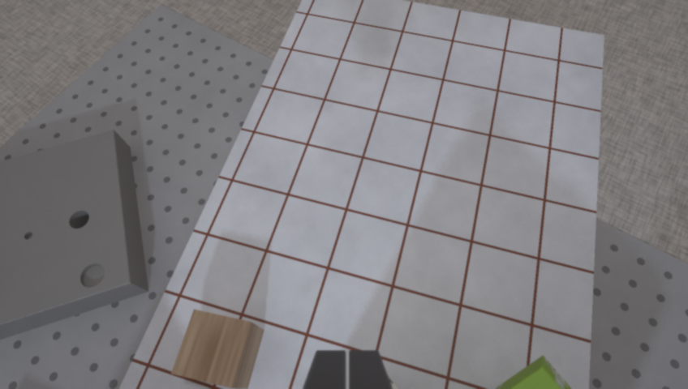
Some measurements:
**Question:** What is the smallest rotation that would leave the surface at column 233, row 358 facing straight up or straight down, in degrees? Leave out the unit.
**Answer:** 0

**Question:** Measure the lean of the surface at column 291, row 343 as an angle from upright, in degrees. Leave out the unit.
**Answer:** 90

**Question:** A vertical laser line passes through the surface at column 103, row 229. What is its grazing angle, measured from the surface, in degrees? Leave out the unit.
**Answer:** 90

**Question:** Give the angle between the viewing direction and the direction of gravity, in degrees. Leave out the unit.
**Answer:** 25

